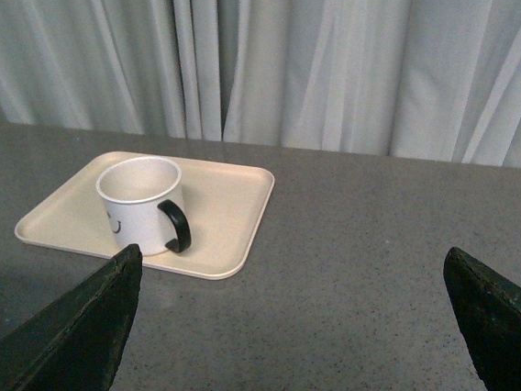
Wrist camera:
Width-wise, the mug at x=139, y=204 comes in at 8.4 cm.
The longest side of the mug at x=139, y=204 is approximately 11.9 cm.
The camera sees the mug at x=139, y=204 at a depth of 38.5 cm.
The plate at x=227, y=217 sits 49.7 cm from the camera.
